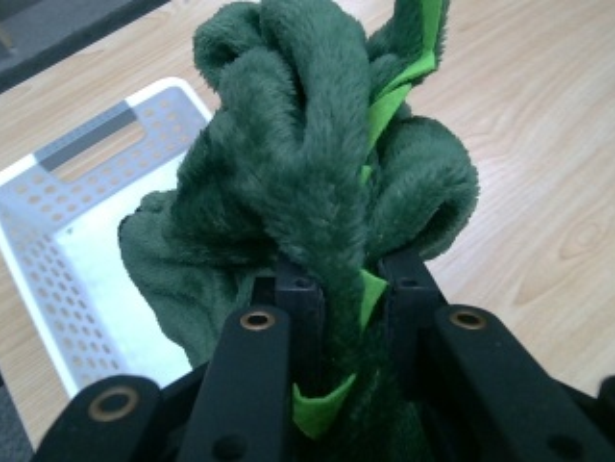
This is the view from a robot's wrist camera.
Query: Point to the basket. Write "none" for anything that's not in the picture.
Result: (70, 231)
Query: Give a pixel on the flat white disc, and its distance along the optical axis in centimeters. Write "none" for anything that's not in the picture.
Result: none
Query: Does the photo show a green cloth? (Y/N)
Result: Y
